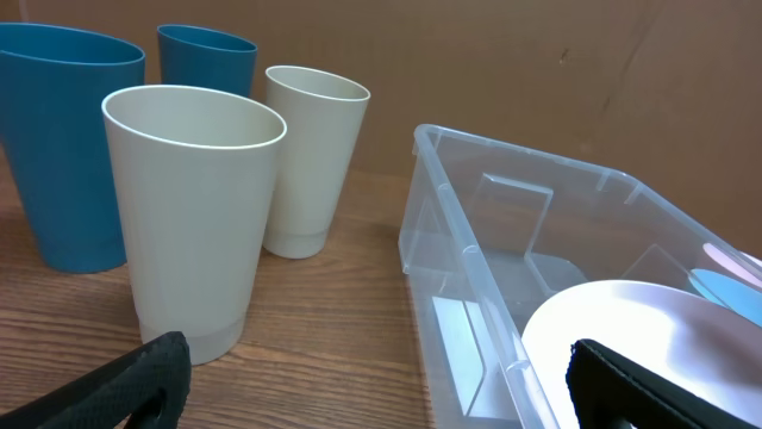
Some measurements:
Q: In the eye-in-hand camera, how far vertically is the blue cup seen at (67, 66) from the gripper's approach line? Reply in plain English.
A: Seen from the wrist camera, the blue cup seen at (67, 66) sits off the gripper axis vertically, at 0.053 metres up.
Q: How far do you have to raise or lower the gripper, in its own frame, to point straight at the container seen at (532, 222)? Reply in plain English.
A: The up/down move of the end effector in its own frame that lines it up with the container seen at (532, 222) is 0.136 metres down.
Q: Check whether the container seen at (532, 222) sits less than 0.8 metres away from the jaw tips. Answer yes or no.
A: Yes.
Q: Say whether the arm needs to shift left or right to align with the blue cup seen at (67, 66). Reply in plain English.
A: To bring the tool in line with the blue cup seen at (67, 66), nudge it left.
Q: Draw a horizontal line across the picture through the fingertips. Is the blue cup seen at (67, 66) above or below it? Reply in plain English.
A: The blue cup seen at (67, 66) appears above the fingertips in the picture.
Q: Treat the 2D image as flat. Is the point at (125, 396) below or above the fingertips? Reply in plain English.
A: In the 2D image, the point at (125, 396) is below the fingertips.
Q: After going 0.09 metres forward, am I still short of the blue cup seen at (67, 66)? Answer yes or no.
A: Yes.
